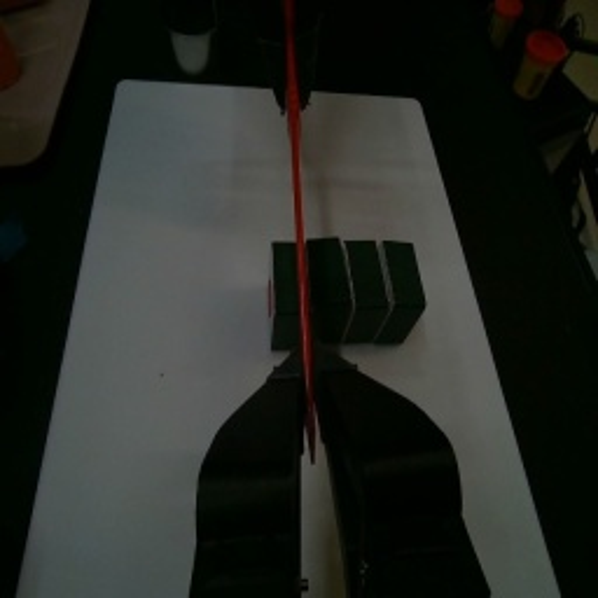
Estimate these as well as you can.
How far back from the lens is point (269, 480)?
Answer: 0.071 metres
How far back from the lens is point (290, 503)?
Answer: 0.070 metres
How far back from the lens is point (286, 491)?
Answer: 0.070 metres
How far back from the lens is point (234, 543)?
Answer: 0.070 metres
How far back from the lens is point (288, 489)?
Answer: 0.070 metres
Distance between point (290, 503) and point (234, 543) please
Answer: 0.012 metres
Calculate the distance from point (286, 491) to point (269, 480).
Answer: 0.004 metres
